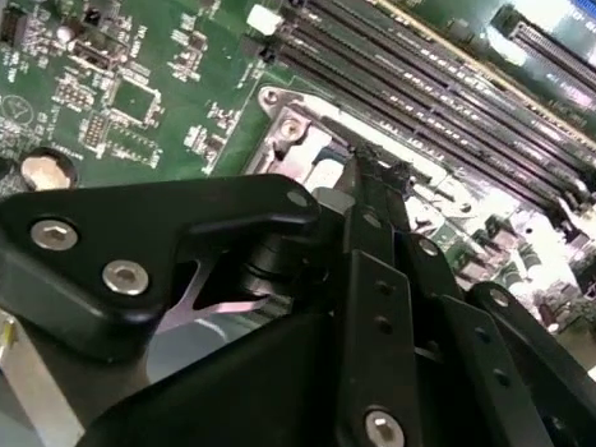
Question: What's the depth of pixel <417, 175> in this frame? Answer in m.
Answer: 0.205

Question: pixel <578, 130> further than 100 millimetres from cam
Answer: yep

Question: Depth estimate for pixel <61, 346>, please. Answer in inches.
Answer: 2.8

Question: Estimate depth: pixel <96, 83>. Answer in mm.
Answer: 197

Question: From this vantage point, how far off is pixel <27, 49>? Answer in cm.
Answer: 19.2

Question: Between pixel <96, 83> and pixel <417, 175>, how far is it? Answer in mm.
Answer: 131

